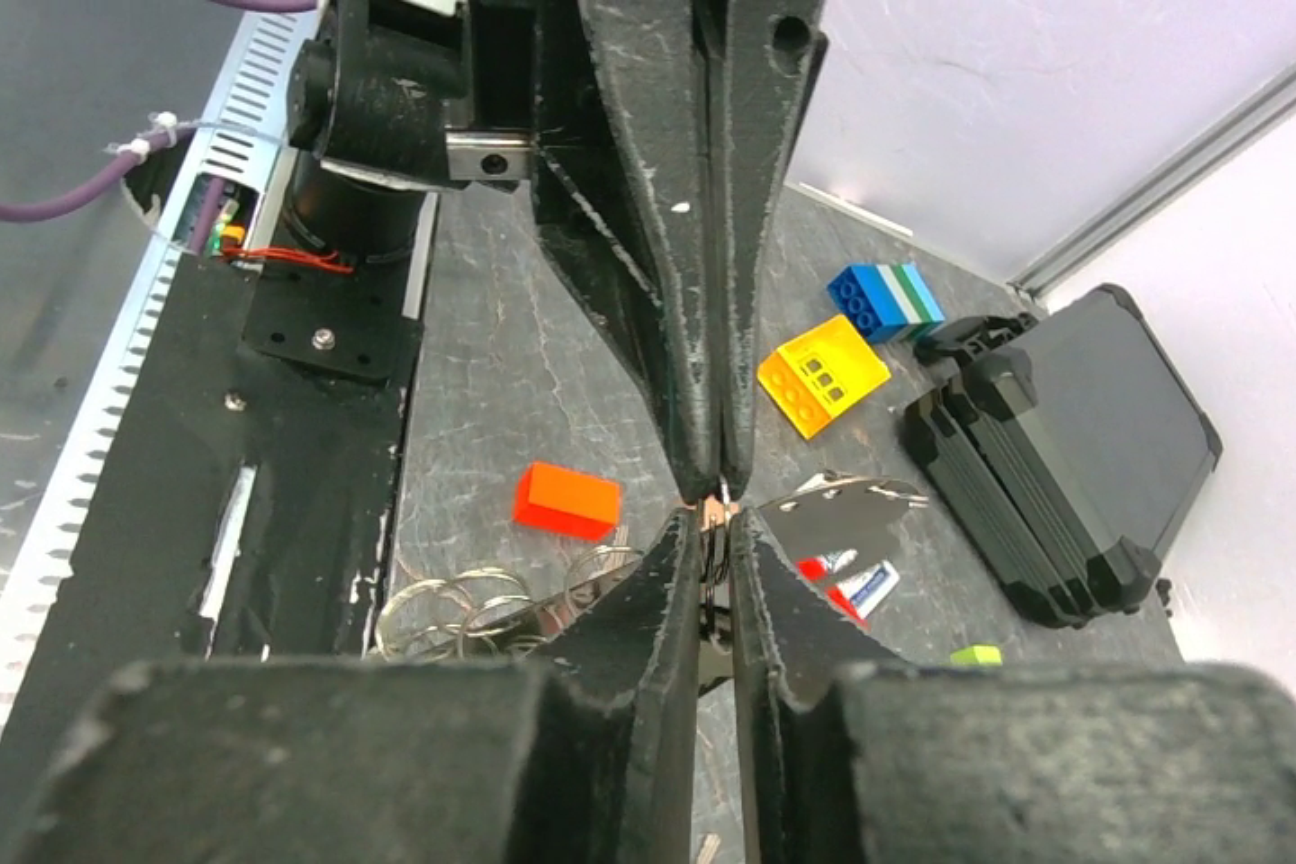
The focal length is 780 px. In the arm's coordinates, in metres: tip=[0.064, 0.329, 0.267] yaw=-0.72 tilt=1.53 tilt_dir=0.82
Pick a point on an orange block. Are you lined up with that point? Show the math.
Orange block: at (566, 499)
Going straight down, the gripper lands at: (392, 779)
Error right in the image ~ 0.050 m
Error up in the image ~ 0.139 m
Image right, in the arm's axes = (cos(yaw), sin(yaw)) = (cos(-0.72), sin(-0.72)) = (0.752, -0.659)
Image up, in the arm's axes = (-sin(yaw), cos(yaw)) = (0.659, 0.752)
Move = error right * image right + error up * image up = 0.050 * (0.752, -0.659) + 0.139 * (0.659, 0.752) = (0.129, 0.072) m
Target = tip + move = (0.064, 0.329) + (0.129, 0.072) = (0.193, 0.401) m
Distance to move = sqrt(0.129**2 + 0.072**2) = 0.148 m
Lined up (within 0.02 m)? 0.148 >= 0.02, so no
